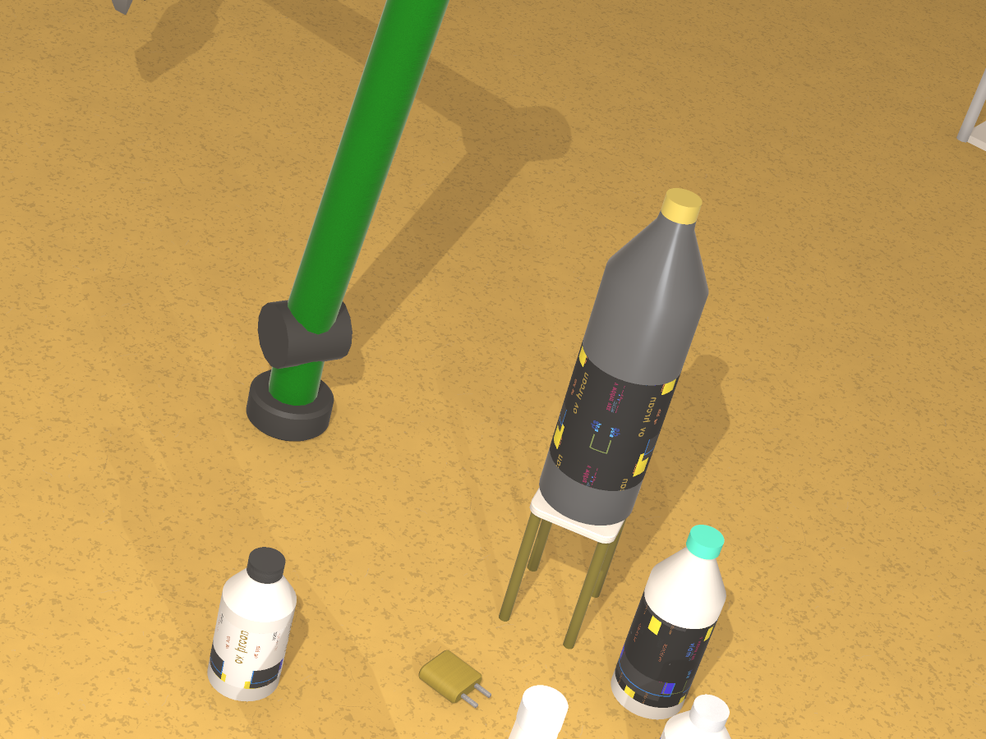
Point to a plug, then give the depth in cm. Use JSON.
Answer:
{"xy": [452, 677], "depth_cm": 153.4}

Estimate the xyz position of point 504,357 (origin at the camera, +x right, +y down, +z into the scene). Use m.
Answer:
(0.013, -0.013, 1.994)

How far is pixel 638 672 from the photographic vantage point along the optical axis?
5.088ft

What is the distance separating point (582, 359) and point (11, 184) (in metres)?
0.878

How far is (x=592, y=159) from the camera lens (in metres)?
2.452

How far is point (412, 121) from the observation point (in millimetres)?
2421

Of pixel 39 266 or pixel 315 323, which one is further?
pixel 39 266

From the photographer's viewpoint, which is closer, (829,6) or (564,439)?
(564,439)

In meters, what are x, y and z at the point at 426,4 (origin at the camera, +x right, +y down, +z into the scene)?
(-0.056, -0.304, 1.466)

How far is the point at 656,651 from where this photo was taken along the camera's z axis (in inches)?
60.27

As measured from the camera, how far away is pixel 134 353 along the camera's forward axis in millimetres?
1842

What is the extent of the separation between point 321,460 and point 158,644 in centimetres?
31.7

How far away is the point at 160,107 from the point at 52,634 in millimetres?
982

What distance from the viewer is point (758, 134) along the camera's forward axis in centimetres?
264.7

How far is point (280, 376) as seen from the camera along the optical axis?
5.769ft

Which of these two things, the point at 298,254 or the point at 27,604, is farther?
the point at 298,254

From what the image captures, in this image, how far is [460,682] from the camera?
153.2cm

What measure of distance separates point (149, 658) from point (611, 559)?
0.444 meters
